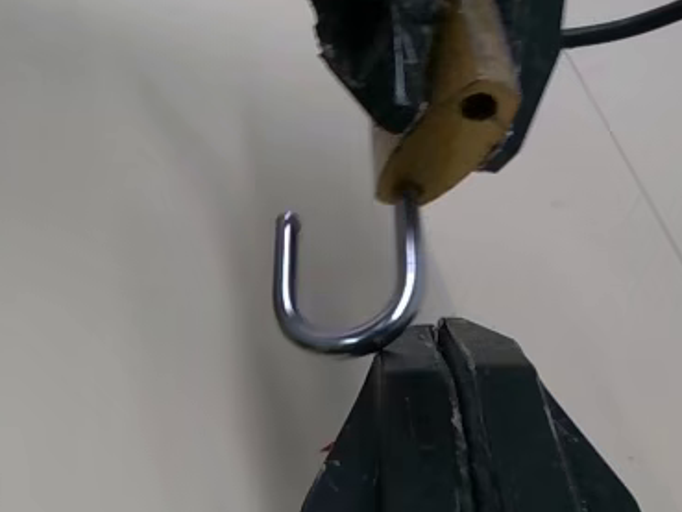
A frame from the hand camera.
estimated depth of the shackle @ x=411, y=272 (centimetres): 8.9
closer to viewer the brass padlock @ x=448, y=113 vs the spot at pixel x=283, y=479: brass padlock @ x=448, y=113
the spot at pixel x=167, y=174 depth value (centimetres): 28.5
the spot at pixel x=400, y=403 range from camera (centimetres): 7.1
nearer to lens (the spot at pixel x=102, y=350 / the spot at pixel x=512, y=8): spot at pixel x=512, y=8
the spot at pixel x=475, y=363 observed depth (centimetres): 7.5
depth reading for the spot at pixel x=427, y=337 (centimetres): 8.8
